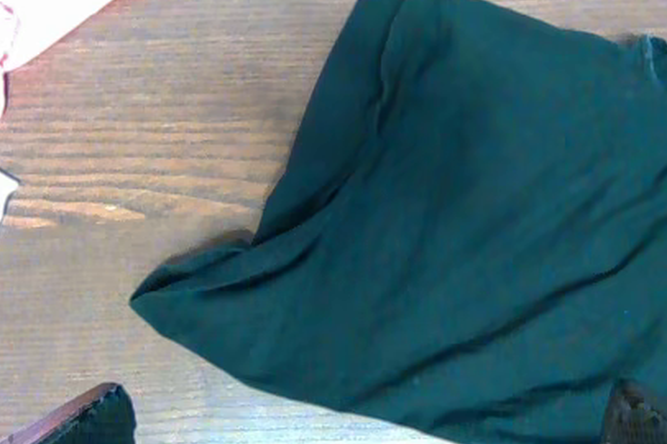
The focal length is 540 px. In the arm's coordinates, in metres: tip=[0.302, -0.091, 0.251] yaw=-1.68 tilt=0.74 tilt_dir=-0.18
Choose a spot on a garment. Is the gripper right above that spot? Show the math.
Garment: pixel (569, 203)
Where the gripper would land: (330, 385)
Offset right in the picture ≈ 0.168 m
Offset up in the picture ≈ 0.124 m
Picture right, in the arm's axes = (cos(yaw), sin(yaw)) = (cos(-1.68), sin(-1.68)) = (-0.109, -0.994)
Picture up, in the arm's axes = (-sin(yaw), cos(yaw)) = (0.994, -0.109)
Move = offset right × picture right + offset up × picture up = 0.168 × (-0.109, -0.994) + 0.124 × (0.994, -0.109) = (0.105, -0.181) m
New position = tip + move = (0.302, -0.091) + (0.105, -0.181) = (0.407, -0.272) m
Distance to move = √(0.105² + (-0.181)²) = 0.209 m
Lined up (within 0.02 m)? 0.209 ≥ 0.02, so no
